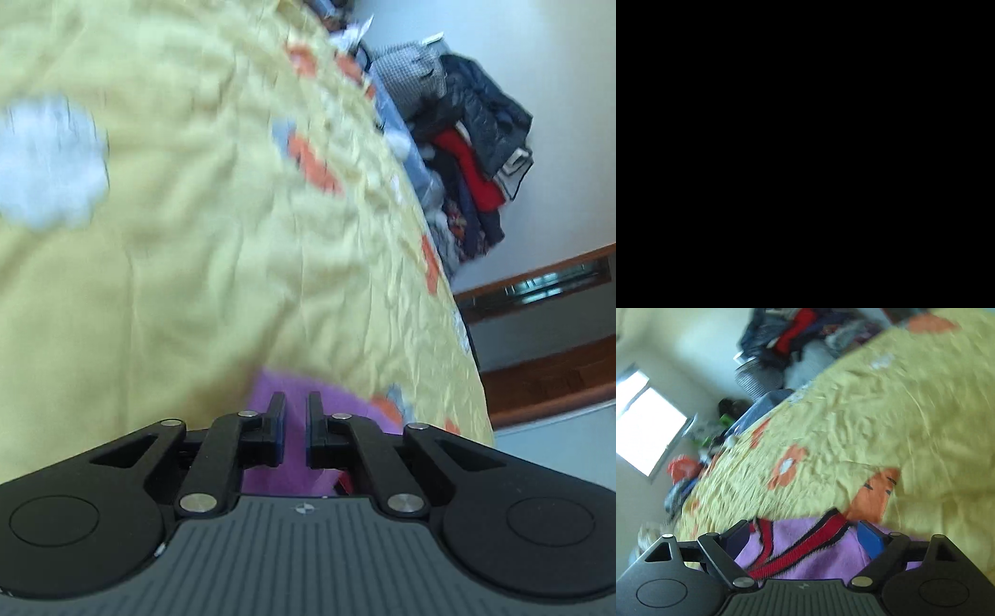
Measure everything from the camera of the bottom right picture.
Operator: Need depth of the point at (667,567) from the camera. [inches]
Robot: 2.0 inches.
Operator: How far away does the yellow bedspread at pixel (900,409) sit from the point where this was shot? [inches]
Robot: 8.7 inches.
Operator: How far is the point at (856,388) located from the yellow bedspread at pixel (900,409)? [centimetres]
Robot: 13.3 centimetres.
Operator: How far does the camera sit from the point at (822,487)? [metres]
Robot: 0.247 metres.
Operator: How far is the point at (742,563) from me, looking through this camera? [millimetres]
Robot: 268 millimetres.
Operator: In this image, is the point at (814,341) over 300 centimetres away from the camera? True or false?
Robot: False.
